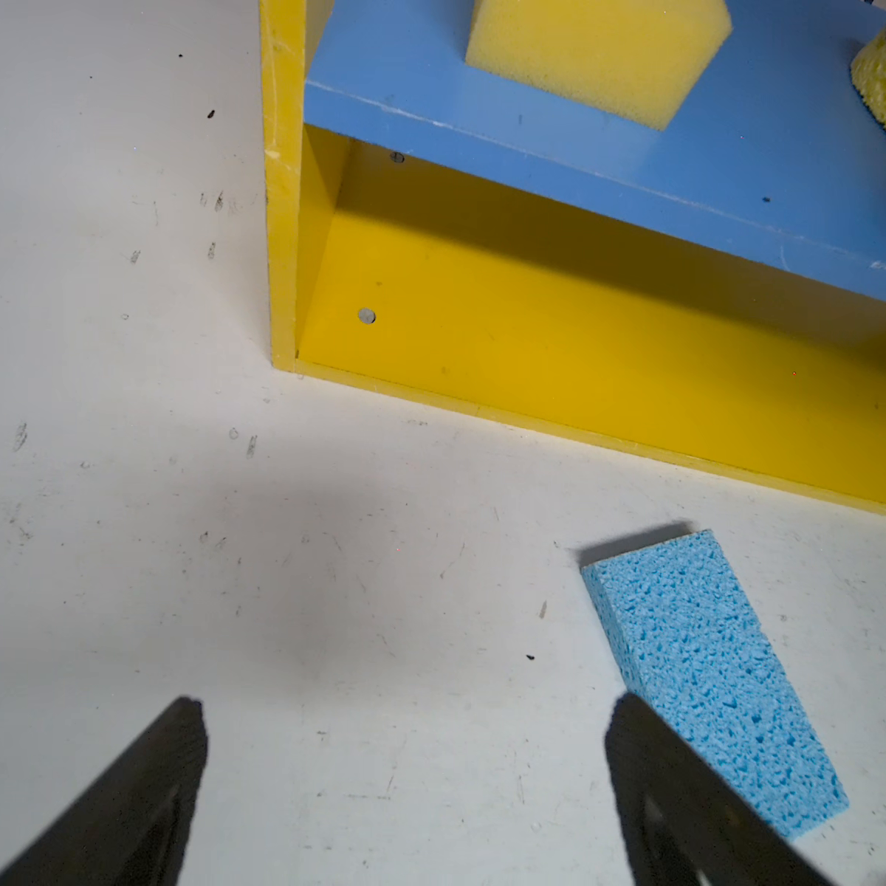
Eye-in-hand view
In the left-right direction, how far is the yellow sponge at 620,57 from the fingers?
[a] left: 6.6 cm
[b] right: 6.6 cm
b
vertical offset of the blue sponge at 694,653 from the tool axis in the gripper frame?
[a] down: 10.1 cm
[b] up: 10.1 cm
a
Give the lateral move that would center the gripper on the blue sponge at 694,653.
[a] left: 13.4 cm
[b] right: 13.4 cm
b
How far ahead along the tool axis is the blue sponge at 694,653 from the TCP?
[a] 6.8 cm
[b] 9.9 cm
b
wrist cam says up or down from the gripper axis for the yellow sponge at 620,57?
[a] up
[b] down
a
